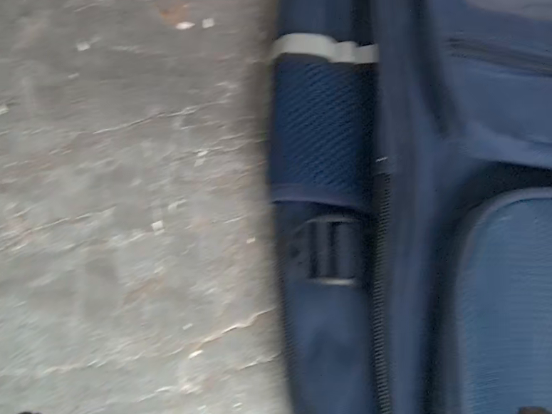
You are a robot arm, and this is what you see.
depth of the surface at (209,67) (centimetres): 28.2
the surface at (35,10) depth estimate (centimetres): 26.2
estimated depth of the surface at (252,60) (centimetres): 28.9
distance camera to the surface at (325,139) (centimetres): 24.7
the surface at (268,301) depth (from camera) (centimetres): 27.8
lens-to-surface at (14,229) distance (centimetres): 25.0
